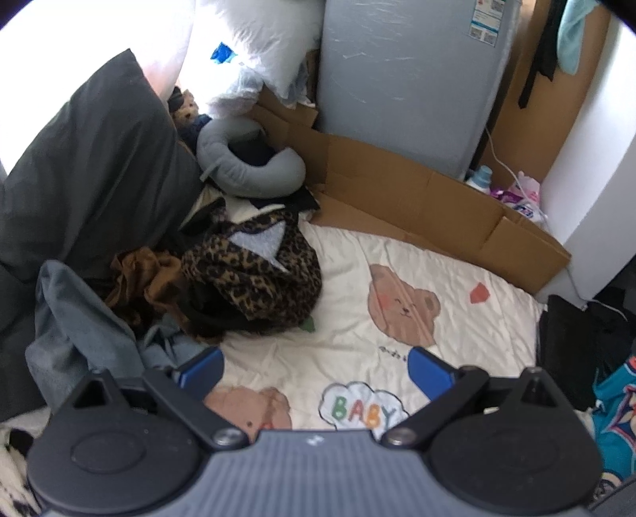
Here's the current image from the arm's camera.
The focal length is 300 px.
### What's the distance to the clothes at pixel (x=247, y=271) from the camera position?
about 46.2 cm

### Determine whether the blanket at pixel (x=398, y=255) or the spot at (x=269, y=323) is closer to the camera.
the spot at (x=269, y=323)

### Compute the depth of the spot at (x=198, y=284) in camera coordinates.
about 47.4 cm

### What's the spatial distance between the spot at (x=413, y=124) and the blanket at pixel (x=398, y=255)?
about 37.0 cm

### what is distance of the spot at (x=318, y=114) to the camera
about 79.9 cm

